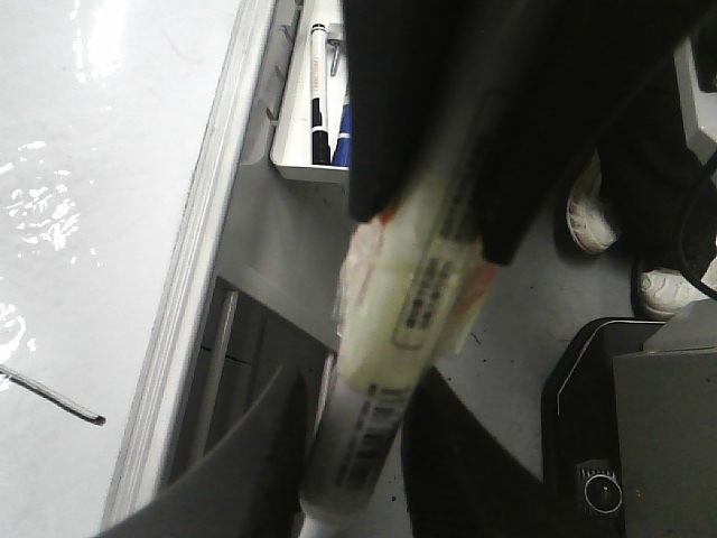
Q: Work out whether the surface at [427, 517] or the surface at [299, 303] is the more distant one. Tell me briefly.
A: Looks like the surface at [299, 303].
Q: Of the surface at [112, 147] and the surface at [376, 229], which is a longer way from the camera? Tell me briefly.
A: Farther: the surface at [112, 147]
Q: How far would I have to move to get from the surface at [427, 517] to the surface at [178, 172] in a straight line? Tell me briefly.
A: 8.8 in
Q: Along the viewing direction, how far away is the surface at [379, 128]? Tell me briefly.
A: 3.0 in from the camera.
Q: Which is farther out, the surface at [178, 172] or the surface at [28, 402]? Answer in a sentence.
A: The surface at [178, 172] is the more distant one.
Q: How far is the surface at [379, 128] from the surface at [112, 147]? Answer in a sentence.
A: I get 8.6 in.
